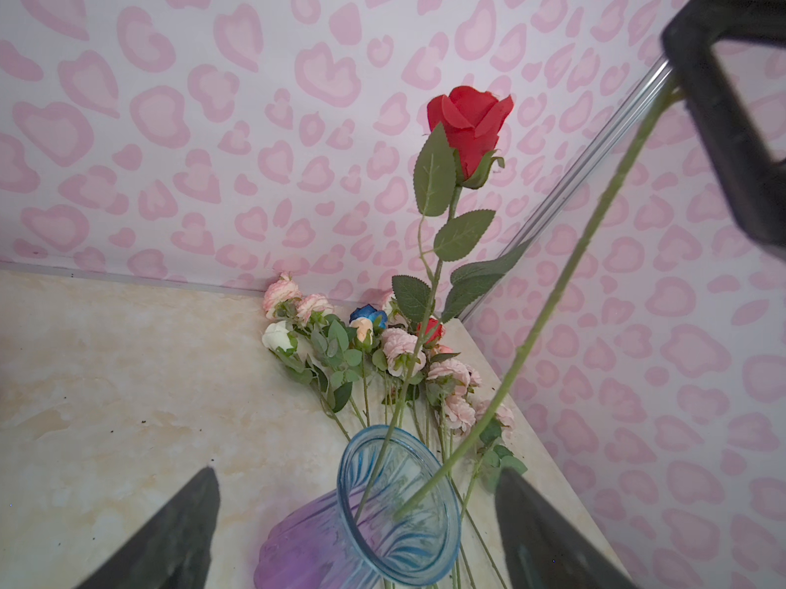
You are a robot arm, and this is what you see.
To bring the vase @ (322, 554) to the flower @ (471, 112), should the robot move it toward the left or the right side of the image?
(A) right
(B) left
Answer: A
Does the gripper undershoot the flower with its fingertips when it advances 6 in in its pointing direction?
(A) No
(B) Yes
Answer: B
